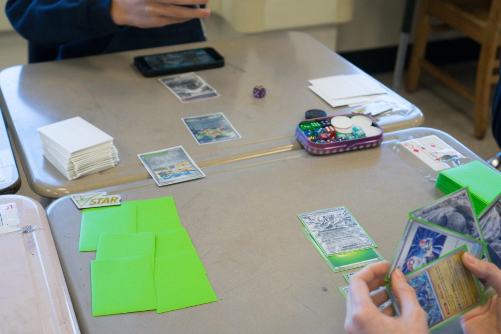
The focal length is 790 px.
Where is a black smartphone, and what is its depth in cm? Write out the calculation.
Location: (178, 61)
Edge pixels: (135, 67), (223, 57)
Size in the image = √((223 - 135)² + (67 - 57)²) = 89 px
Real size ≈ 14.0 cm
Depth = focal length · real size / size in the image = 790 · 14.0 / 89 = 124.3 cm
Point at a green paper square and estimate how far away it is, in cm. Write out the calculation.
Location: (122, 285)
Edge pixels: (91, 291), (153, 280)
Size in the image = √((153 - 91)² + (291 - 280)²) = 63 px
Real size ≈ 6.5 cm
Depth = focal length · real size / size in the image = 790 · 6.5 / 63 = 81.5 cm
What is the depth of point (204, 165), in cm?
100.8
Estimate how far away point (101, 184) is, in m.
0.966
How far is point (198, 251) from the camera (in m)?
0.865
